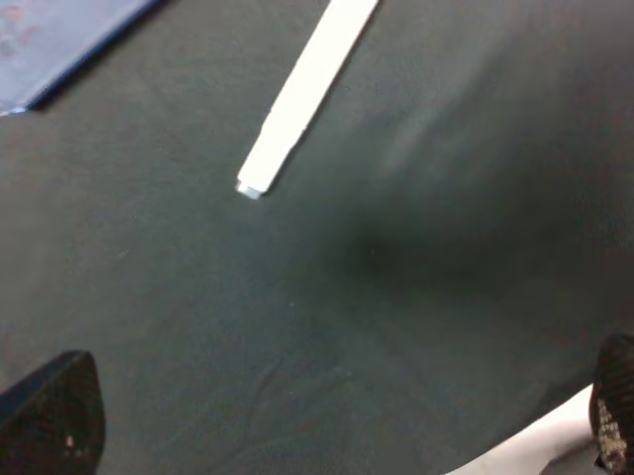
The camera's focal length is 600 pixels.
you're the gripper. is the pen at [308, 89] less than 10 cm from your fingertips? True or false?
false

